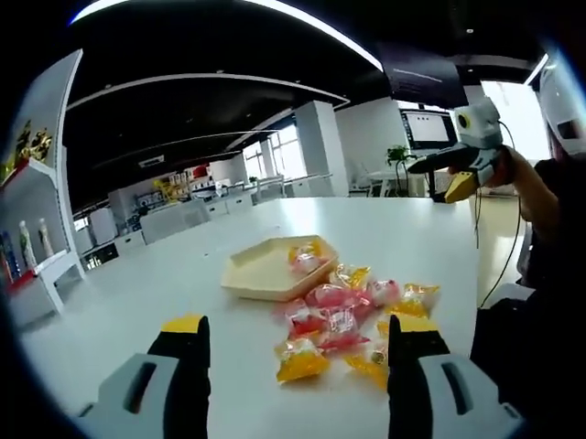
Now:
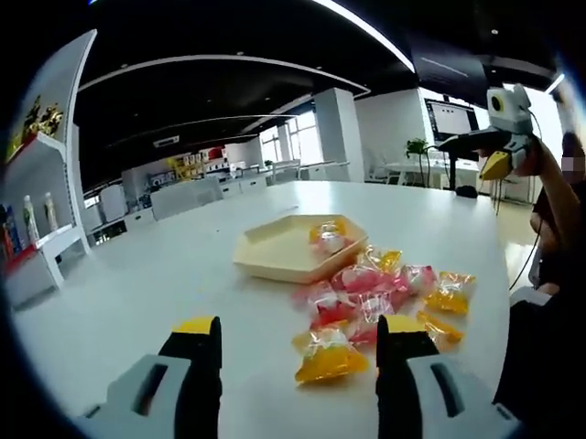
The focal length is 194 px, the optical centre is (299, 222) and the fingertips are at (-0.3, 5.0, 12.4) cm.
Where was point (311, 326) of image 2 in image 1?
[288, 337]
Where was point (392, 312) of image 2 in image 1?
[355, 323]
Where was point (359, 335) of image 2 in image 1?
[328, 342]
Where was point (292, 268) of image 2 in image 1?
[272, 289]
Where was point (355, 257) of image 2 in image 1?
[327, 276]
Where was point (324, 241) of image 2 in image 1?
[300, 263]
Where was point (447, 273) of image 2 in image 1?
[411, 284]
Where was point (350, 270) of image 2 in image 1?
[320, 288]
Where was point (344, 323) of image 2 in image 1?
[316, 333]
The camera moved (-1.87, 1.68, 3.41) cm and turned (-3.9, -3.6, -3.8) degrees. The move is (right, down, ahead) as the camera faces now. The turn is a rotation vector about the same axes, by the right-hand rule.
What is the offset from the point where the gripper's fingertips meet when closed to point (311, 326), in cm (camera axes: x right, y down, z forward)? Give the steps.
In image 1: (288, 337)
Lens distortion: too large to triangulate
Depth by eye ≈ 15.3 cm
Right of the camera ≈ 1.1 cm
Down from the camera ≈ 9.2 cm
Offset = (right, down, depth) - fingertips = (1.1, 9.2, 15.3) - (-0.3, 5.0, 12.4) = (1.4, 4.2, 2.9) cm
Between the fingers? no
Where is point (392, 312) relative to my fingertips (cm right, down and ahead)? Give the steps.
In image 1: (355, 323)
Lens distortion: too large to triangulate
Depth by eye ≈ 13.9 cm
Right of the camera ≈ 8.0 cm
Down from the camera ≈ 7.7 cm
Offset = (right, down, depth) - fingertips = (8.0, 7.7, 13.9) - (-0.3, 5.0, 12.4) = (8.3, 2.7, 1.5) cm
Between the fingers? no
